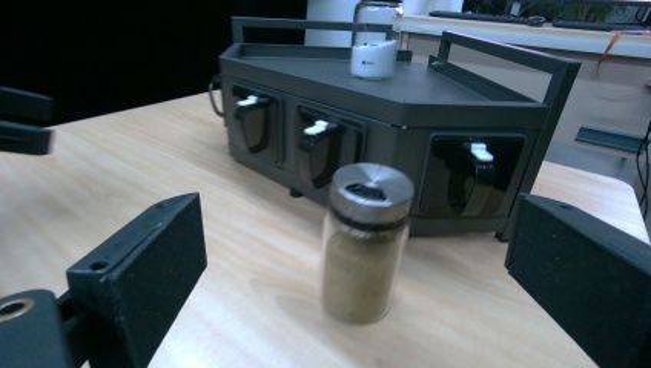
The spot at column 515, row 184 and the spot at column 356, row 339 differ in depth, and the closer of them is the spot at column 356, row 339.
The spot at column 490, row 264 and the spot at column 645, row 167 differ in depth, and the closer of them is the spot at column 490, row 264.
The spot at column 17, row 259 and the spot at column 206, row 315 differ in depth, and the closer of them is the spot at column 206, row 315.
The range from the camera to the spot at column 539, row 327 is 220 millimeters.
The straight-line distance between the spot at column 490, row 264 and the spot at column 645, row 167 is 1348 millimeters.
